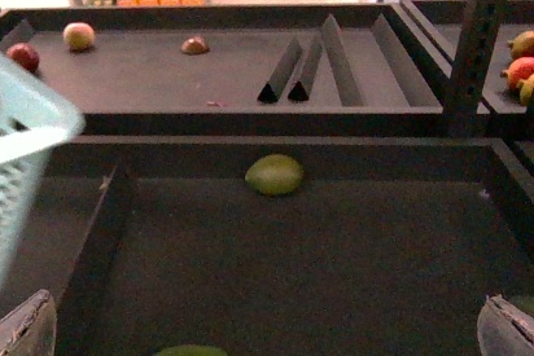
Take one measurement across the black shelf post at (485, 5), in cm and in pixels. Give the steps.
True size ≈ 5.3 cm
Edges: (467, 0), (504, 10)
Apparent size = √((504 − 467)² + (10 − 0)²) = 38 px
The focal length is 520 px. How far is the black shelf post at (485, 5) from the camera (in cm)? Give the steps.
Depth = focal length × true size / apparent size = 520 × 5.3 / 38 = 72.5 cm
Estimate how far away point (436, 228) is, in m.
0.777
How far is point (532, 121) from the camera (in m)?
0.832
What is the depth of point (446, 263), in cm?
70.7
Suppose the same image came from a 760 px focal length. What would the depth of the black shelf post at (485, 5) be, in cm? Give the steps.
Depth = focal length × true size / apparent size = 760 × 5.3 / 38 = 106.0 cm
